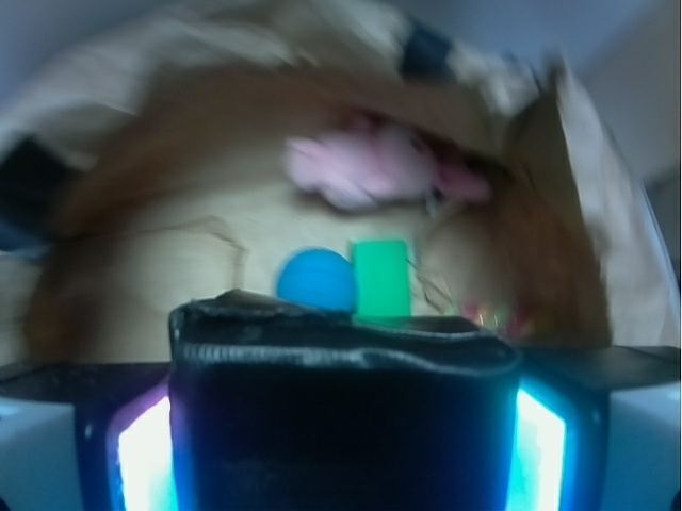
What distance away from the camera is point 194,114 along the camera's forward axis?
0.549 ft

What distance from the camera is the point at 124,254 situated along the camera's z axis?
7.51 inches

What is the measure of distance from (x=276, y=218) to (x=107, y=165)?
0.088 metres

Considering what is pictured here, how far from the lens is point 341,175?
18.1cm

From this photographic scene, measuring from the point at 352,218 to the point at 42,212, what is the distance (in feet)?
0.474

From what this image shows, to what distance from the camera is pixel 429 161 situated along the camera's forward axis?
0.183 m

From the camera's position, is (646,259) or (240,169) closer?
(646,259)

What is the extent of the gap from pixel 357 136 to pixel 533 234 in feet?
0.342

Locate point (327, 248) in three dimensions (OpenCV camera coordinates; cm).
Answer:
(0.2, -0.7, 20.0)

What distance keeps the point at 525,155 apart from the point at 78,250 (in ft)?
0.747

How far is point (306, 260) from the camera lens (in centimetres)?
17.3

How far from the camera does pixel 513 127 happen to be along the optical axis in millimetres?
142

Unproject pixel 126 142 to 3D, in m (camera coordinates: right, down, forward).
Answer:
(-0.089, -0.053, 0.153)

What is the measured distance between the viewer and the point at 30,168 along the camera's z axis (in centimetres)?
11.4

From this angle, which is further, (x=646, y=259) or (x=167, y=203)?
(x=167, y=203)

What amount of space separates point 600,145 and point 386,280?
10.9 centimetres

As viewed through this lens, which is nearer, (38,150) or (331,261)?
(38,150)

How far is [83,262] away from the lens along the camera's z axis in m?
0.188

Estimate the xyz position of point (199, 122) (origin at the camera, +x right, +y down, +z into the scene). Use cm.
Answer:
(-6.2, -6.9, 17.3)

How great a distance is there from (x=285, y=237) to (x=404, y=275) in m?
0.069

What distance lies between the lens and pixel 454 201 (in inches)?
7.54
